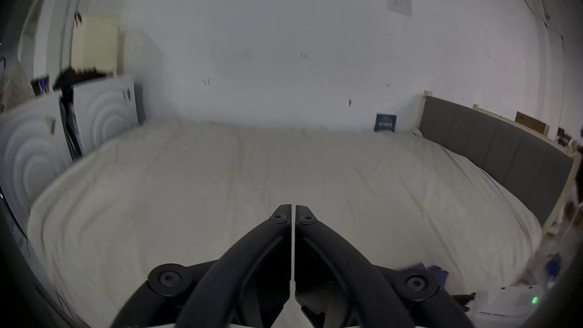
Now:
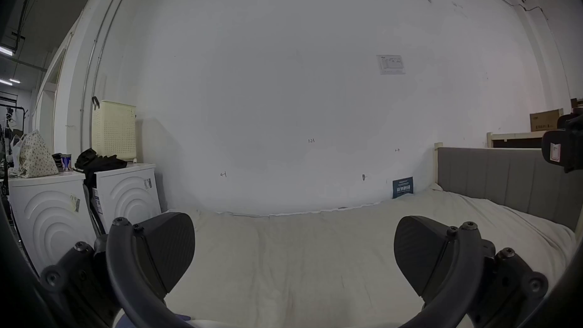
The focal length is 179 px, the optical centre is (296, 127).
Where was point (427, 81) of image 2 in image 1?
[430, 31]
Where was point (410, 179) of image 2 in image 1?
[394, 117]
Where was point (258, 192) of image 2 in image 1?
[241, 102]
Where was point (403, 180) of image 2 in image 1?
[387, 116]
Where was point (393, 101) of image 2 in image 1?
[393, 38]
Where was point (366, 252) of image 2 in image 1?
[348, 170]
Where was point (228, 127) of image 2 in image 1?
[217, 32]
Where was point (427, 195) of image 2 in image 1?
[408, 137]
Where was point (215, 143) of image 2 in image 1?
[201, 49]
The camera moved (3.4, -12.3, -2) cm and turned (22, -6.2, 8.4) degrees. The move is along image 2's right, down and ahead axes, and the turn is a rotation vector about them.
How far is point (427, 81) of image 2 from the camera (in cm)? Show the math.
Match in image 1: (430, 31)
Lens distortion: too large to triangulate
Depth by eye: about 116.1 cm
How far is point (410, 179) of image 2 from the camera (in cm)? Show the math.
Match in image 1: (394, 117)
Lens distortion: too large to triangulate
Depth by eye: about 111.1 cm
